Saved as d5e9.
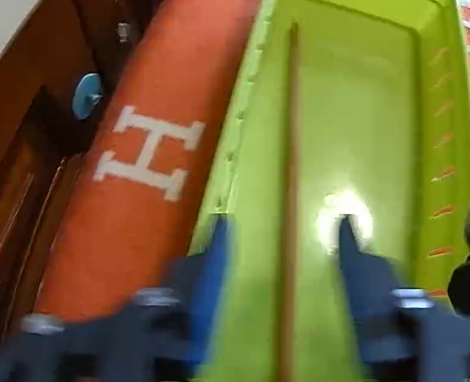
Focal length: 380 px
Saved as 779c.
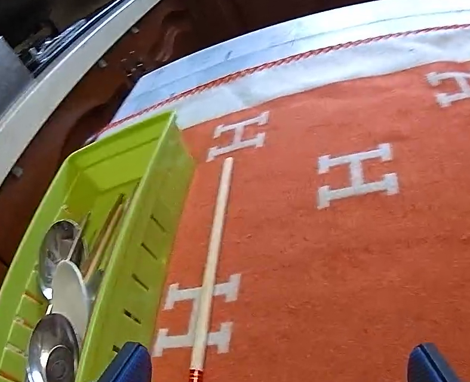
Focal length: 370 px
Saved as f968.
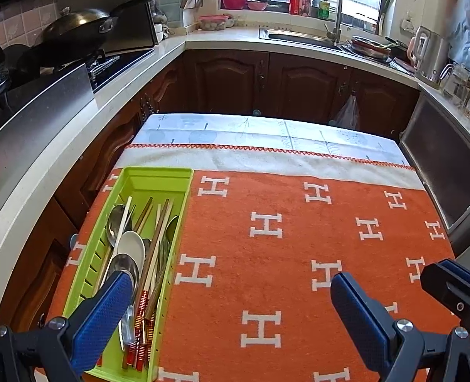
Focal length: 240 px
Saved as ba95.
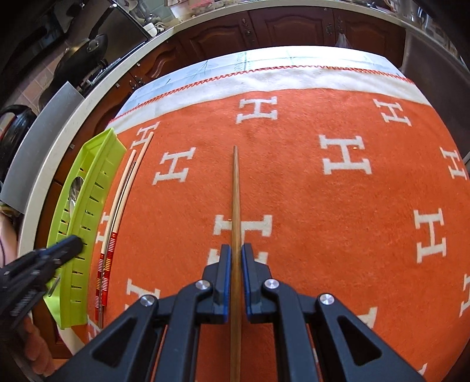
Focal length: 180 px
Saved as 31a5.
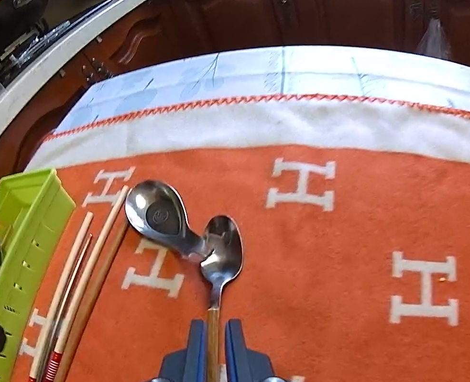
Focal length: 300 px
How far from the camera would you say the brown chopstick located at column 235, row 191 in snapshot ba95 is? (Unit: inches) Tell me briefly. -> Maybe 5.8 inches.
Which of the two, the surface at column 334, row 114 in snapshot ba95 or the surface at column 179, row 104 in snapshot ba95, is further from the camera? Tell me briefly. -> The surface at column 179, row 104 in snapshot ba95 lies farther out.
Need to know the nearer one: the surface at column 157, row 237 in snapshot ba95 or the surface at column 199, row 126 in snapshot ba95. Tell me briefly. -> The surface at column 157, row 237 in snapshot ba95 is closer to the camera.
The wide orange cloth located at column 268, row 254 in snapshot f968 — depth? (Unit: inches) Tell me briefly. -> 12.2 inches or so.
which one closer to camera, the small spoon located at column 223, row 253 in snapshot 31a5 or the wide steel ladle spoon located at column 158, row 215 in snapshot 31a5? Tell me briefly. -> The small spoon is nearer.
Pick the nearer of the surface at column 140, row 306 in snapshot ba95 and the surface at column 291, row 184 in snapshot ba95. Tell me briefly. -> The surface at column 140, row 306 in snapshot ba95 is closer to the camera.
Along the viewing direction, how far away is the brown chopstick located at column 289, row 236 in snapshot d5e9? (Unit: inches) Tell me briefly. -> 7.2 inches.
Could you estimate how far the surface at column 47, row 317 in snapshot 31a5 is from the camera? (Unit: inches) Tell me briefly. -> 7.1 inches or so.
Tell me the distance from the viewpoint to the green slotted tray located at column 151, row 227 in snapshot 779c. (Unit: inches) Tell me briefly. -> Maybe 8.3 inches.
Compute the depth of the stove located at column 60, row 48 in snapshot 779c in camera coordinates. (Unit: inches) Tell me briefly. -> About 20.6 inches.
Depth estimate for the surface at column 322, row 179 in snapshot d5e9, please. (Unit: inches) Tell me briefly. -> The surface at column 322, row 179 in snapshot d5e9 sits about 7.6 inches away.
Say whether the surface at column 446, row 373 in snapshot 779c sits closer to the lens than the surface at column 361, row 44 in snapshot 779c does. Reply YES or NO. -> YES.
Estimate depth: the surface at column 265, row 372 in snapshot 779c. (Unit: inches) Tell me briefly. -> Roughly 5.8 inches from the viewpoint.
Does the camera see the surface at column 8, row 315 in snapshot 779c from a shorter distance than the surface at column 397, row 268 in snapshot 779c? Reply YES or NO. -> NO.
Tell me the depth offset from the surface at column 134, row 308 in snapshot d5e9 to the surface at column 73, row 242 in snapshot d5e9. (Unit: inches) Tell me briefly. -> The surface at column 73, row 242 in snapshot d5e9 is 3.6 inches farther back.
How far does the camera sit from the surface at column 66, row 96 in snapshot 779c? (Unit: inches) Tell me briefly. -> Around 17.7 inches.
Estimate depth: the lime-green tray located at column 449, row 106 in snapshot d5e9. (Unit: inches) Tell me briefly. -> 7.0 inches or so.
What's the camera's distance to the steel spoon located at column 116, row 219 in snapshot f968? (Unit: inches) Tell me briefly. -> I'd say 11.9 inches.
